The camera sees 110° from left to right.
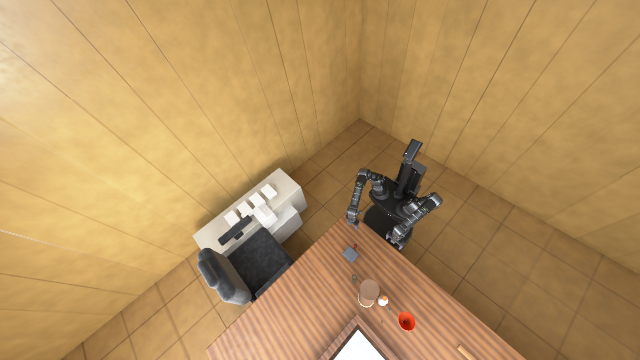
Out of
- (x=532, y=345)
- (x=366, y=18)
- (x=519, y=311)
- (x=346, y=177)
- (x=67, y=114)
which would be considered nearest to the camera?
(x=67, y=114)

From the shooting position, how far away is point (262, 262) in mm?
2355

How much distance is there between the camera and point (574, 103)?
1867 millimetres

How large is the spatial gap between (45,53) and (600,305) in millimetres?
4865

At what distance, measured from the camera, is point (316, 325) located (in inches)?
70.74

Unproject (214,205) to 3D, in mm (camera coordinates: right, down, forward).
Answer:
(-1336, 323, 2850)

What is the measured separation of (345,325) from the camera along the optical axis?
5.819 feet

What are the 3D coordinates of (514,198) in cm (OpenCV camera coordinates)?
(245.0, 23.3, 283.5)

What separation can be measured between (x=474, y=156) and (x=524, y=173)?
0.524m

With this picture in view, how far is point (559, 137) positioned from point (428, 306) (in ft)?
6.484

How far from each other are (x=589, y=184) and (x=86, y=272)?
16.117 feet

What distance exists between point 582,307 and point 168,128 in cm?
430.3

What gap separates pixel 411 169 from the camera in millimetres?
1903

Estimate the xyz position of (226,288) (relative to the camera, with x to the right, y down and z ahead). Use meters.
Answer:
(-0.762, 0.885, 1.835)

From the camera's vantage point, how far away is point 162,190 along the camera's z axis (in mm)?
2246

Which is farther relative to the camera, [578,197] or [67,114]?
[578,197]

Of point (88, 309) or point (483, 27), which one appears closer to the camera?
point (483, 27)

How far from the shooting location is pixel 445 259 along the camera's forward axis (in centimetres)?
263.6

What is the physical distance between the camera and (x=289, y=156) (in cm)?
334.0

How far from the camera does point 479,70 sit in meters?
2.220

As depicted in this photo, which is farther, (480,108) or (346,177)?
(346,177)

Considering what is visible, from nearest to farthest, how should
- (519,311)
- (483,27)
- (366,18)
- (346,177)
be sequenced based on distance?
1. (483,27)
2. (519,311)
3. (366,18)
4. (346,177)

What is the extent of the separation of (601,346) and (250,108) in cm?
406.9
